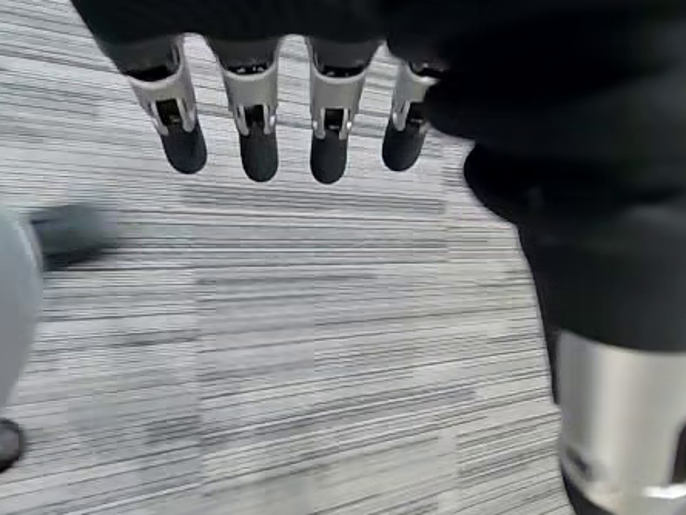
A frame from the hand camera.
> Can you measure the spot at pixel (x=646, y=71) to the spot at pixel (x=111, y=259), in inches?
23.6 inches
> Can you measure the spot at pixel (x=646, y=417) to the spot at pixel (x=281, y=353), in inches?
24.7 inches
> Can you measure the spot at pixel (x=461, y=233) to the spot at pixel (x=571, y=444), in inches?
31.4 inches
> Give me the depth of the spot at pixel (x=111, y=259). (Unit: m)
0.565 metres
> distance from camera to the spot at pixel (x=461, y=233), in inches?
33.6 inches
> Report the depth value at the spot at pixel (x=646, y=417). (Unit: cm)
6.6 centimetres
